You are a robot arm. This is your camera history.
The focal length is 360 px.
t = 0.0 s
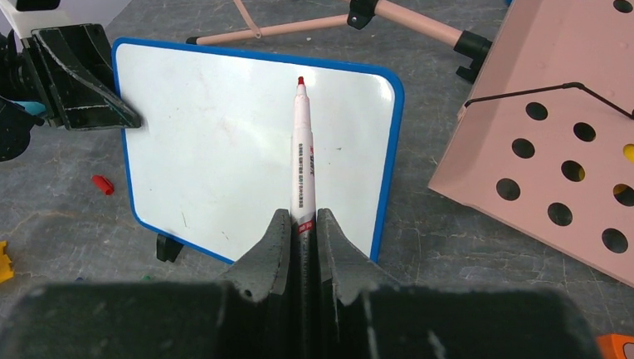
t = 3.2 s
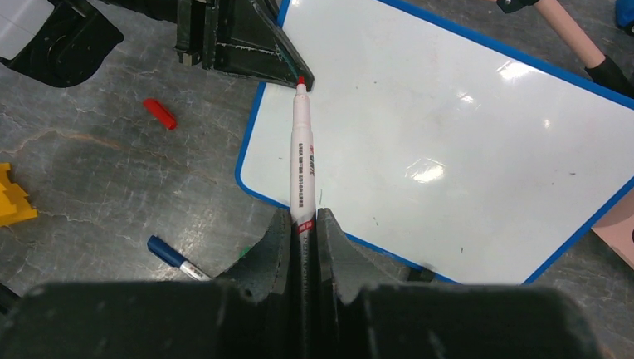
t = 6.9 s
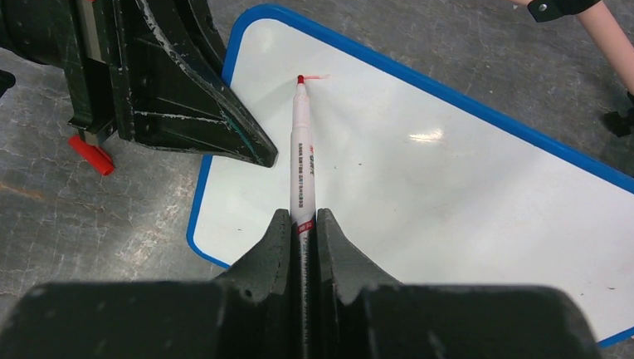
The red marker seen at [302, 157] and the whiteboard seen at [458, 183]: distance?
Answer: about 0.101 metres
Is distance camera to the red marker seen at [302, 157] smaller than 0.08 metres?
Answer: no
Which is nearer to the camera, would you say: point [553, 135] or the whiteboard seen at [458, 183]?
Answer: the whiteboard seen at [458, 183]
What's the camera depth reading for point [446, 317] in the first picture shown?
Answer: about 0.032 metres
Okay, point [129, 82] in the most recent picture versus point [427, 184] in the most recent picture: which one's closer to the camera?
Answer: point [129, 82] in the most recent picture
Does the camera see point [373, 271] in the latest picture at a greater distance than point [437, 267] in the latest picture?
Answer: no
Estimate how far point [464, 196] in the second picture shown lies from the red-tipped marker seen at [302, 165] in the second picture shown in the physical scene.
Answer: about 0.215 metres
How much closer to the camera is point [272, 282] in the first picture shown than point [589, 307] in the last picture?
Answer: 0.159 metres
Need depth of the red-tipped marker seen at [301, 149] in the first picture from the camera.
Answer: about 0.153 metres
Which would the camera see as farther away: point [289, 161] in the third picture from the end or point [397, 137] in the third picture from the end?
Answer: point [289, 161] in the third picture from the end
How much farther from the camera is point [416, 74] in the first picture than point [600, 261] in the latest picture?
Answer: 0.244 metres
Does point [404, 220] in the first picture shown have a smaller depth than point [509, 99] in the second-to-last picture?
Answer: no
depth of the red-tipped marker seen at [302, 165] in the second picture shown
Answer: about 0.149 metres
